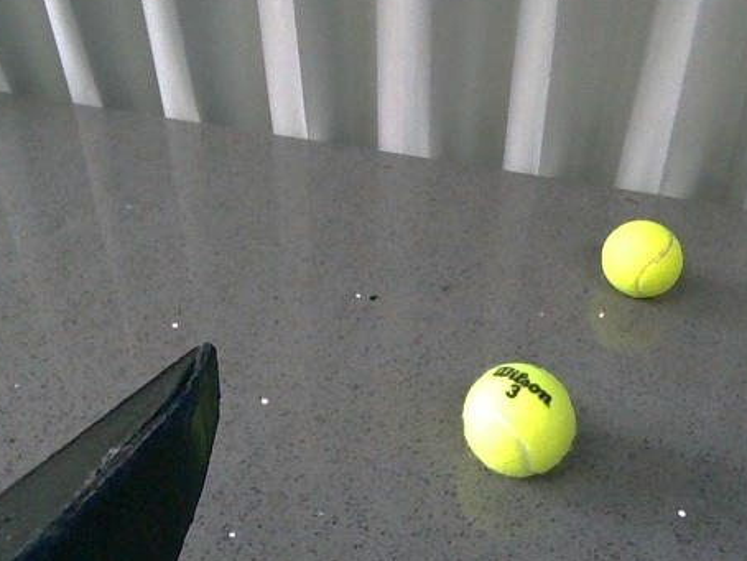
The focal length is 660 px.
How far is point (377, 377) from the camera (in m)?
0.467
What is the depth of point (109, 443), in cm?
7.5
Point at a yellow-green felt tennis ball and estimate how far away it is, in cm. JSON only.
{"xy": [519, 418], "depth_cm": 37.5}
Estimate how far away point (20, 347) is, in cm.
47.6
